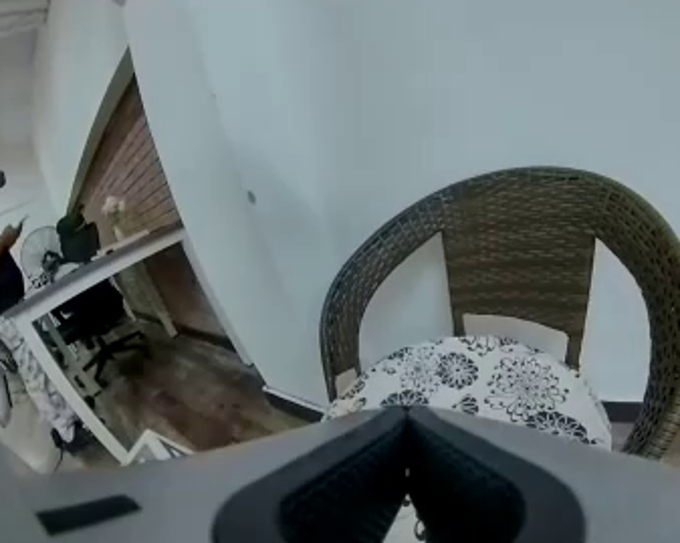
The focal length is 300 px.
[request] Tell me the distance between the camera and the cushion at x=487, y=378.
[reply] 435 millimeters
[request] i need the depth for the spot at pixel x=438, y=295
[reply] 652 millimeters
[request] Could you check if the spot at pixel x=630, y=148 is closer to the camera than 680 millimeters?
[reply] yes
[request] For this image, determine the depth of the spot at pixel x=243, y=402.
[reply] 1253 millimeters
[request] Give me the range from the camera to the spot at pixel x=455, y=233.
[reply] 525 millimeters
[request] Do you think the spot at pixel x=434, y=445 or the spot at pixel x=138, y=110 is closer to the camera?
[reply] the spot at pixel x=434, y=445
